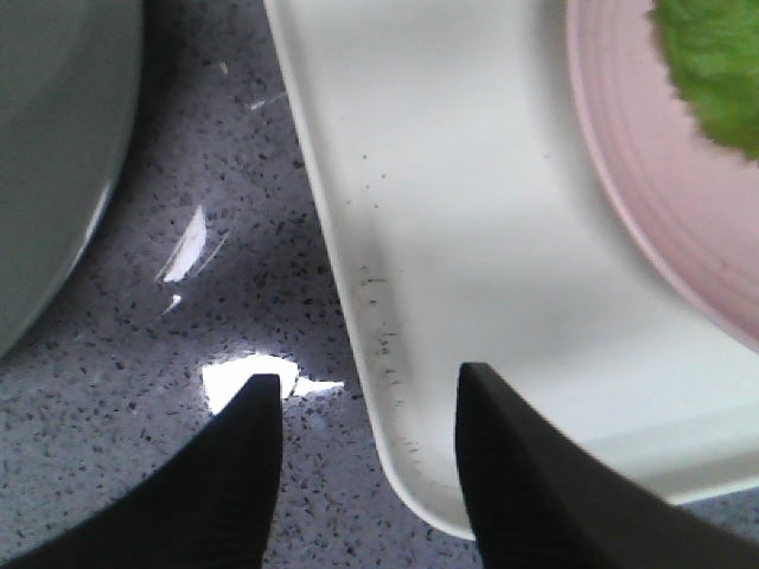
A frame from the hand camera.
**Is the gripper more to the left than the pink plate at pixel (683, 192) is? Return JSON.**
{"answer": true}

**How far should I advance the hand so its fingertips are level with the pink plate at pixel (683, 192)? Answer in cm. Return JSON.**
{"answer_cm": 6.5}

